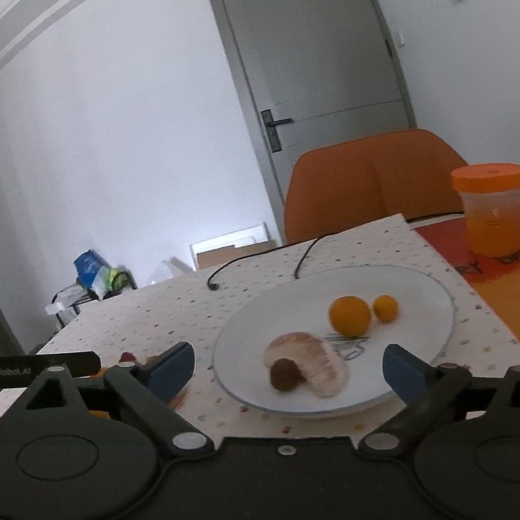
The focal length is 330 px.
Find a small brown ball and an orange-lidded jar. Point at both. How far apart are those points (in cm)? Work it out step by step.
Small brown ball: pixel (285, 375), depth ≈ 24.5 cm
Orange-lidded jar: pixel (490, 189), depth ≈ 32.0 cm
Difference in the image plane ≈ 29.4 cm
Depth difference = 32.0 − 24.5 = 7.5 cm
Total distance = √(difference in the image plane² + depth difference²) = √(29.4² + 7.5²) = 30.3 cm
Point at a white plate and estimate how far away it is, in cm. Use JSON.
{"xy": [298, 306], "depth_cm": 34.4}
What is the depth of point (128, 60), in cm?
145.1
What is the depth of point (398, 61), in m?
1.419
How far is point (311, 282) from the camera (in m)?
0.358
